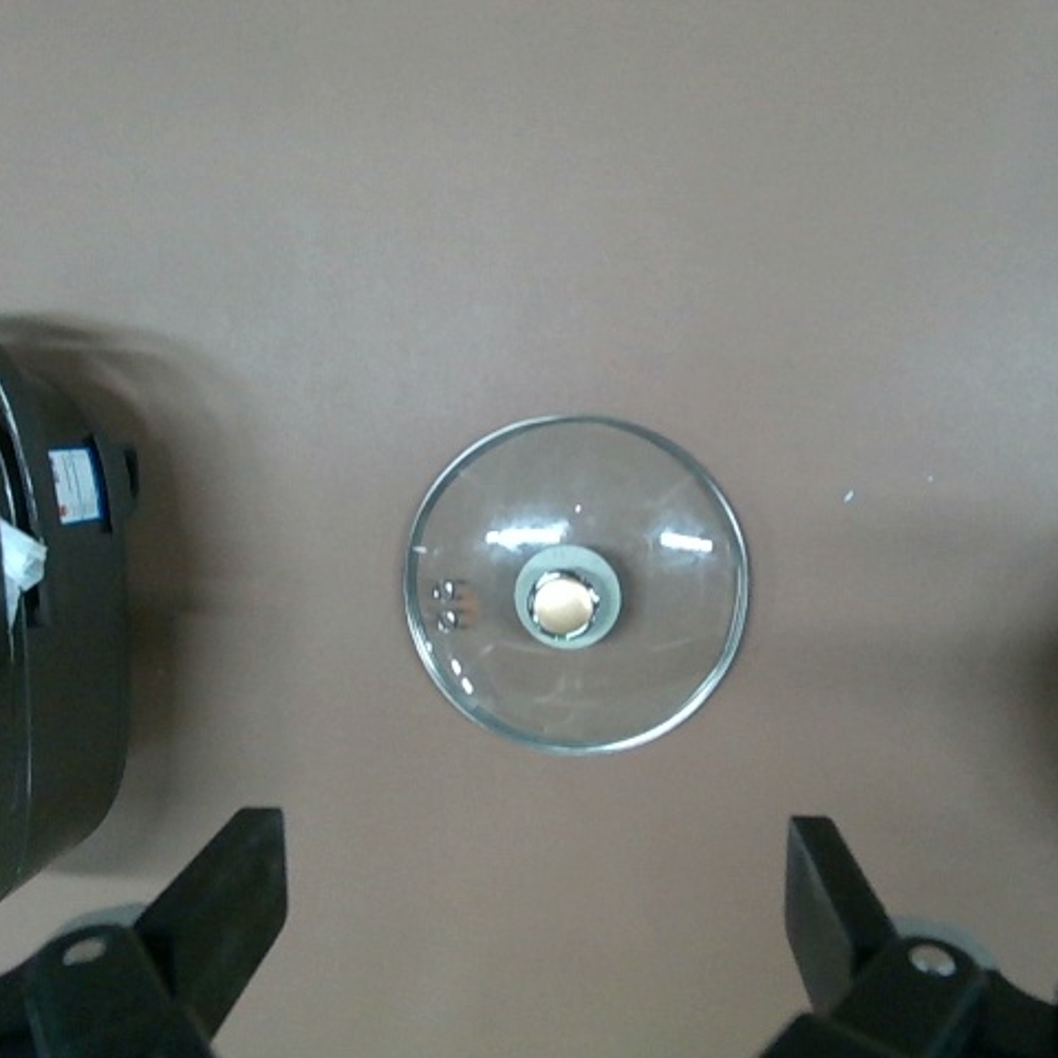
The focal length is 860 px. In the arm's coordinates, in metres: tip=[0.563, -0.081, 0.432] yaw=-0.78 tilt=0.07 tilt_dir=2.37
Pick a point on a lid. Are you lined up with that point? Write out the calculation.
Lid: pixel (576, 574)
Where the gripper would land: (619, 571)
Gap right in the image ≈ -0.026 m
Gap up in the image ≈ 0.004 m
Image right, in the arm's axes = (cos(yaw), sin(yaw)) = (cos(-0.78), sin(-0.78)) = (0.711, -0.703)
Image up, in the arm's axes = (-sin(yaw), cos(yaw)) = (0.703, 0.711)
Move = gap right × image right + gap up × image up = -0.026 × (0.711, -0.703) + 0.004 × (0.703, 0.711) = (-0.016, 0.021) m
New position = tip + move = (0.563, -0.081) + (-0.016, 0.021) = (0.547, -0.060) m
Length of the move = √((-0.016)² + 0.021²) = 0.026 m
Lined up (within 0.02 m)? 0.026 ≥ 0.02, so no
